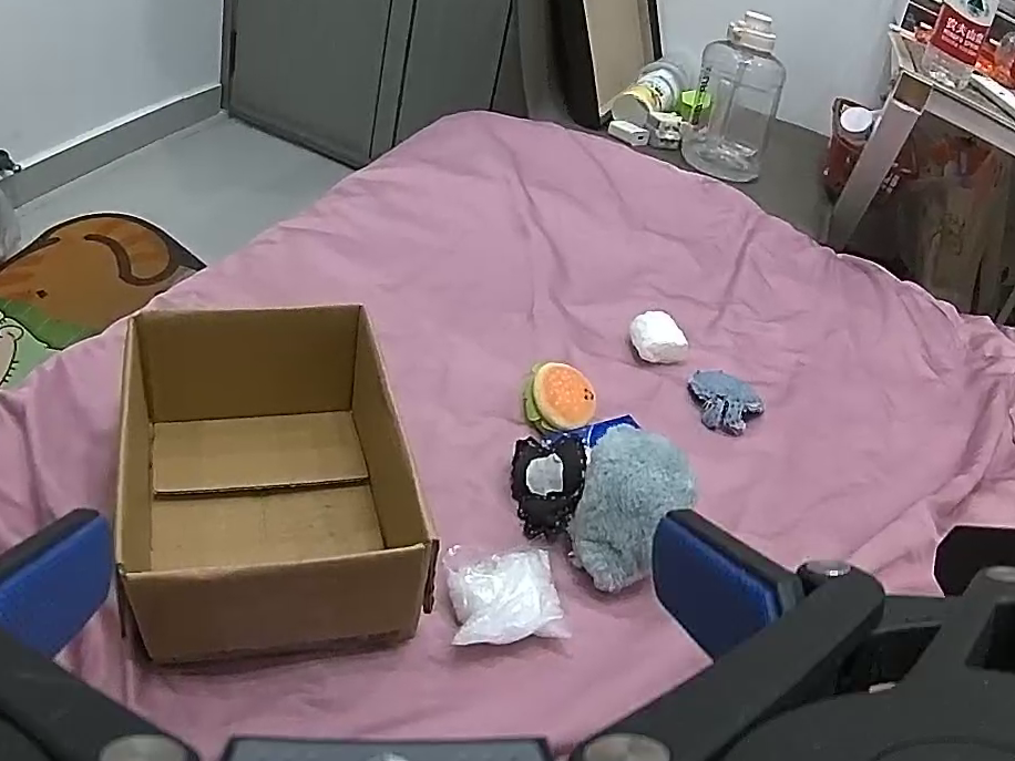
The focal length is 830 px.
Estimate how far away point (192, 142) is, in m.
1.838
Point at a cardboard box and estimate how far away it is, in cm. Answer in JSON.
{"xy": [274, 523], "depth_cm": 49.4}
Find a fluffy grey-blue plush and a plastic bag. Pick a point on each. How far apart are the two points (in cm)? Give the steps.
Fluffy grey-blue plush: pixel (637, 479), depth ~ 45.3 cm
Plastic bag: pixel (502, 598), depth ~ 44.1 cm
Gap in the image plane ~ 10.3 cm
Depth gap = 45.3 - 44.1 = 1.2 cm
Straight-line distance = sqrt(gap in the image plane**2 + depth gap**2) = sqrt(10.3**2 + 1.2**2) = 10.4 cm
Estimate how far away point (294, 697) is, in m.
0.404
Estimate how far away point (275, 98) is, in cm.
188.0
